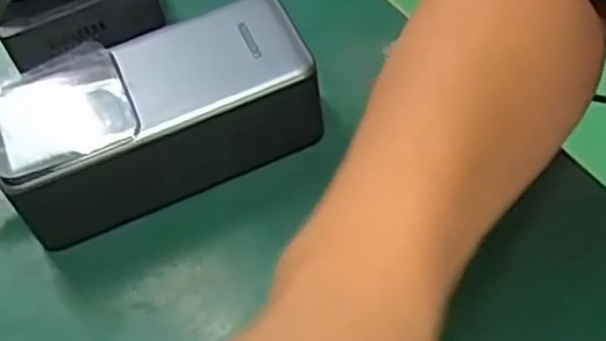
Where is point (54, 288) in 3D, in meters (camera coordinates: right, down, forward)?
(-0.100, 0.047, 0.340)

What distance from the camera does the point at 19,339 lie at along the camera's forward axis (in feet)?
1.086

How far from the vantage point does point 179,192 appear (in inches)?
13.85

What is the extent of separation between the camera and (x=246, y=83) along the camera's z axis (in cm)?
32.6

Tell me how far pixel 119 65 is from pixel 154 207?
0.203ft

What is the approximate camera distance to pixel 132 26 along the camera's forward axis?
402 mm

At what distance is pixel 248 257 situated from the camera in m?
0.346

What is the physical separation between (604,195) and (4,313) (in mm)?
246

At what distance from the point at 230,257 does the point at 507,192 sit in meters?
0.121

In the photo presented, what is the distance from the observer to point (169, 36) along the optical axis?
341 mm

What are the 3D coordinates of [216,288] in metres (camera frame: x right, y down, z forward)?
(-0.035, 0.047, 0.340)

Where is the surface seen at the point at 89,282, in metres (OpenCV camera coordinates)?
(-0.086, 0.045, 0.341)

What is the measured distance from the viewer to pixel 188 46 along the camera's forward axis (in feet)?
1.105

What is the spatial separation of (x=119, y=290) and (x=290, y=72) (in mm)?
112

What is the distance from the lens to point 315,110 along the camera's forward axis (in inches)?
13.82

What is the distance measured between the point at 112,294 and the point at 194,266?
0.034 m

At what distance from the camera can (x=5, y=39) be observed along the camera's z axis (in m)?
0.377

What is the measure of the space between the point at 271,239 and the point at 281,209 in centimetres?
1.4
